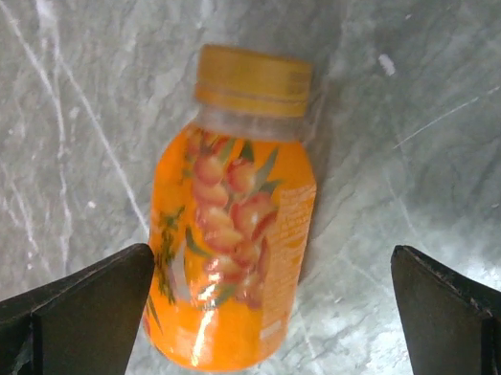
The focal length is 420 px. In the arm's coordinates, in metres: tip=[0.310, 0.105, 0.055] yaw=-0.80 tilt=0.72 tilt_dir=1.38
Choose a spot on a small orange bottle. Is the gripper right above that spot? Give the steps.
Small orange bottle: pixel (231, 233)
Spot straight below the gripper: (272, 254)
Offset right in the picture ~ -0.010 m
Offset up in the picture ~ 0.010 m
Picture right, in the arm's axes = (cos(yaw), sin(yaw)) = (cos(-0.80), sin(-0.80)) = (0.697, -0.717)
Picture up, in the arm's axes = (-sin(yaw), cos(yaw)) = (0.717, 0.697)
Move = offset right * picture right + offset up * picture up = -0.010 * (0.697, -0.717) + 0.010 * (0.717, 0.697) = (0.000, 0.014) m
New position = tip + move = (0.310, 0.105) + (0.000, 0.014) = (0.310, 0.119) m
Length of the move = sqrt(0.000**2 + 0.014**2) = 0.014 m
Lined up (within 0.02 m)? 0.014 < 0.02, so yes
